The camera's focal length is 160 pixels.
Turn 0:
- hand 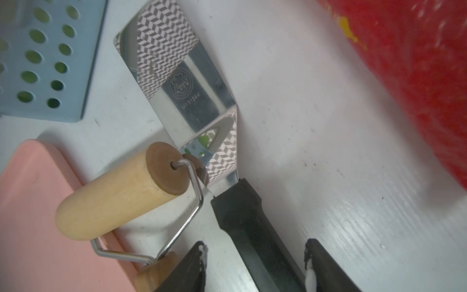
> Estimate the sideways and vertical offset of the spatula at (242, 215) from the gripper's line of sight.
0.4 cm left / 1.0 cm up
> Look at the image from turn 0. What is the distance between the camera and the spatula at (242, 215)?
~10.1 cm
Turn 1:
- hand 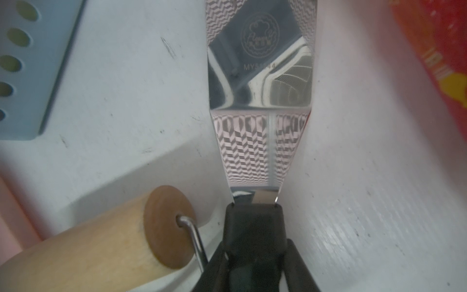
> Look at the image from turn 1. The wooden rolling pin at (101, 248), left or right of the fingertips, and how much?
7.3 cm left
